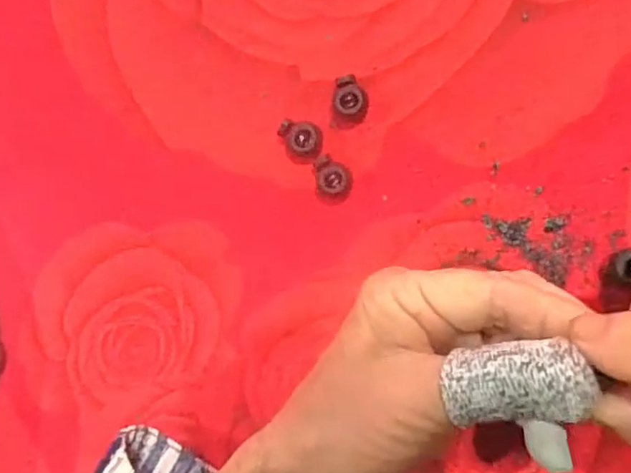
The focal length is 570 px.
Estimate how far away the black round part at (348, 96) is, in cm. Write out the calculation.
Opposite edges: (350, 75), (350, 123)
Physical size ≈ 2.1 cm
Size in pixels = 123 − 75 = 48 px
Depth = focal length × physical size ÷ size in pixels = 570 × 2.1 ÷ 48 = 24.9 cm
